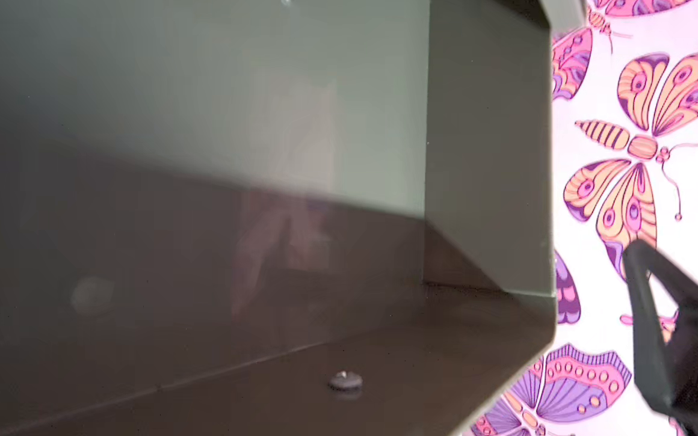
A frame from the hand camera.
Does point x=397, y=50 or point x=694, y=341 sit farther from the camera?
Point x=694, y=341
Estimate the distance from the camera to point x=544, y=239. (Unit: inches)
About 5.5 in
Which has the larger depth value, point x=269, y=31 or point x=400, y=210?
Point x=400, y=210
Depth reading at point x=440, y=98? (Unit: inches)
About 6.2 in
